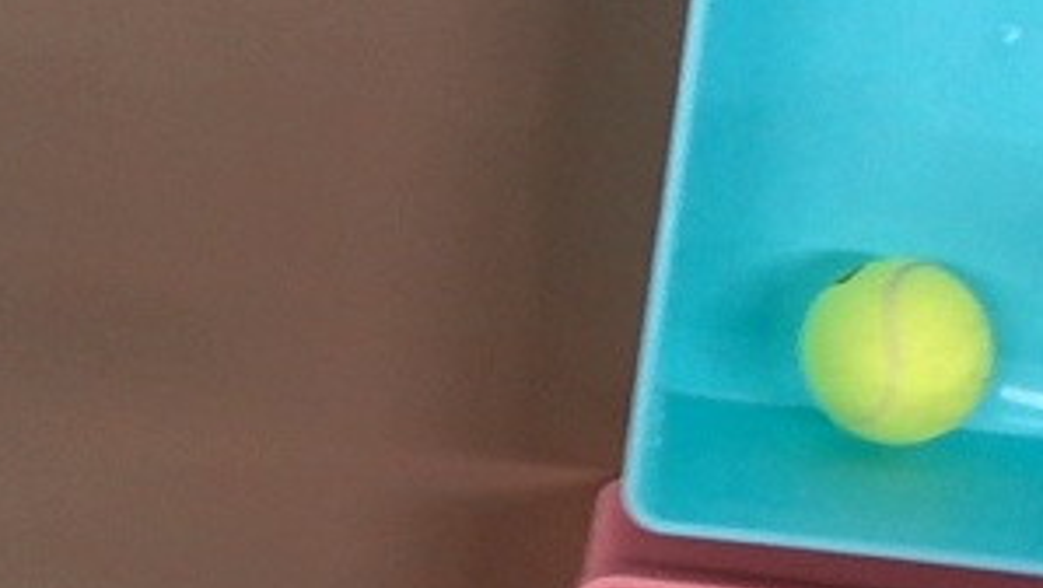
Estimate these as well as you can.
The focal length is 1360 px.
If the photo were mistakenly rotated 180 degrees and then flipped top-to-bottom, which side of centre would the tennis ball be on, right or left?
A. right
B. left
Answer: B
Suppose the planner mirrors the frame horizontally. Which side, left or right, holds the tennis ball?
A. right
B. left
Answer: B
